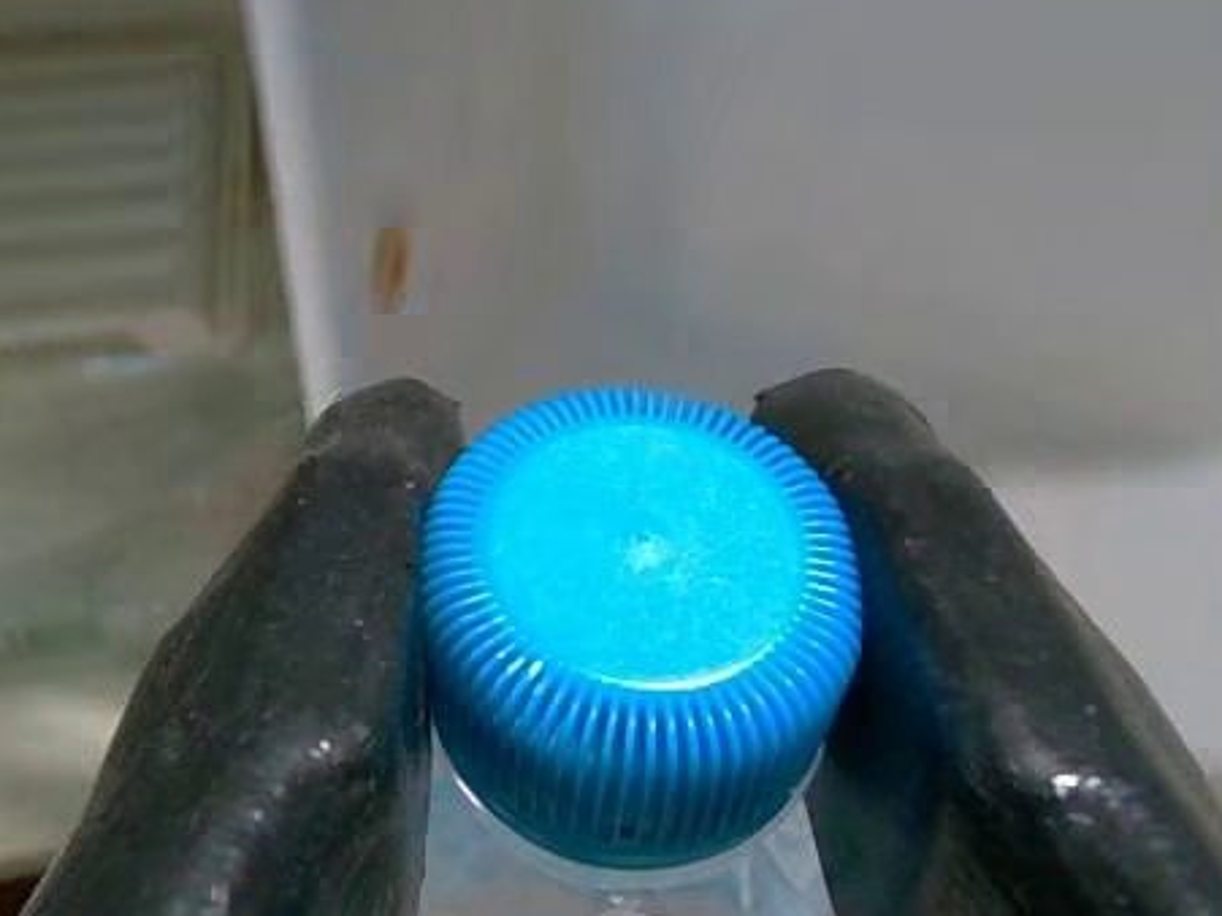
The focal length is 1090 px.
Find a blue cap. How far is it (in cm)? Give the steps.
Pixel: (638, 586)
Endpoints: (640, 391), (640, 865)
Size in pixels = 865 − 391 = 474 px
Actual size ≈ 3.3 cm
Distance from the camera = focal length × actual size / size in pixels = 1090 × 3.3 / 474 = 7.6 cm
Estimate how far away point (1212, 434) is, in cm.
19.1
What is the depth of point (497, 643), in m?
0.068
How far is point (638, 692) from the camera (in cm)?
6.6
